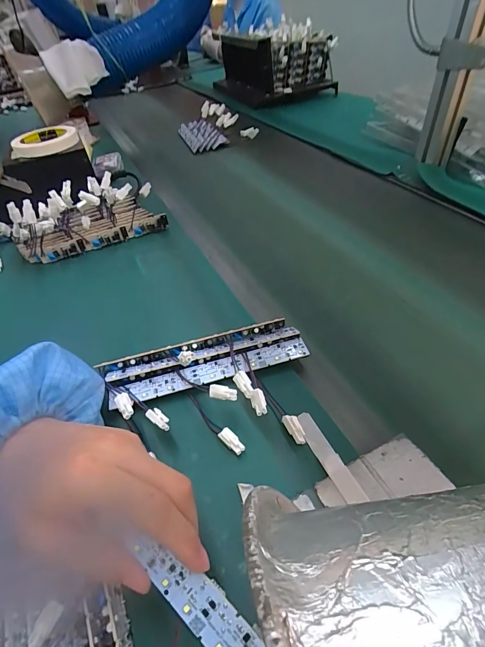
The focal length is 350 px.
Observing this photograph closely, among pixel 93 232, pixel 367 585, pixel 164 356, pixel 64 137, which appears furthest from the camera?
pixel 64 137

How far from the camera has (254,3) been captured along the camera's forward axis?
164.6 centimetres

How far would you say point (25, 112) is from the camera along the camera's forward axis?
133.8 centimetres

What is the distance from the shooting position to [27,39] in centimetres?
131.3

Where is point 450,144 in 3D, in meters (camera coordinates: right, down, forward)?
(0.362, -0.312, 0.610)

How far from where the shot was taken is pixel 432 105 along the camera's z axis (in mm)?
583

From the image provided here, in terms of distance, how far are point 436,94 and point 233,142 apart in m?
0.445

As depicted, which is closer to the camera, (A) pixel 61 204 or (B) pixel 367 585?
(B) pixel 367 585

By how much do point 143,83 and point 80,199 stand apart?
1.193m

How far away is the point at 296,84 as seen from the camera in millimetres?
1081

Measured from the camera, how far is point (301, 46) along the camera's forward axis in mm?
994

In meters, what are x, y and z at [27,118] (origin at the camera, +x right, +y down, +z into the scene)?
(-0.835, -0.799, 1.364)

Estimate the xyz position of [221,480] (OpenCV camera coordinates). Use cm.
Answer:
(-1.7, 12.2, 27.2)

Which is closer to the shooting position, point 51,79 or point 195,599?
point 195,599

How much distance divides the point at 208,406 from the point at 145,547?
134mm

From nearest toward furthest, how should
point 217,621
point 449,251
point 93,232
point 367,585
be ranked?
point 367,585
point 217,621
point 449,251
point 93,232

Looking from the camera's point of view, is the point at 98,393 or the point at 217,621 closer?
the point at 217,621

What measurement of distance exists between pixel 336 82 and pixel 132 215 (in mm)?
931

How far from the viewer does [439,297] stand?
1.367 ft

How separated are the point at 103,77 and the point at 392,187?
81.1cm

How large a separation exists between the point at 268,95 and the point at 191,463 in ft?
3.692

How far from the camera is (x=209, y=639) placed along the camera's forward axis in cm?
18.1

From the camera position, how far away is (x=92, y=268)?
51.5 cm
